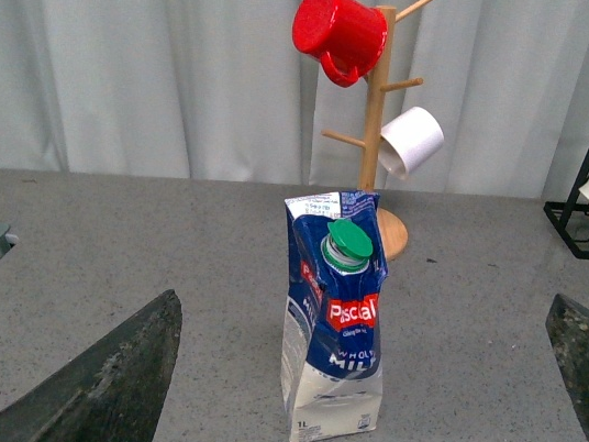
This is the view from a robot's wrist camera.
Going by the picture from the wrist, should the gripper shift up or shift down to point at the red mug near [336, 30]?
up
Ignoring left-right and up-down, how far ahead of the fingers along the gripper's axis is the red mug near [336, 30], in centimetres? Just the number.
35.8
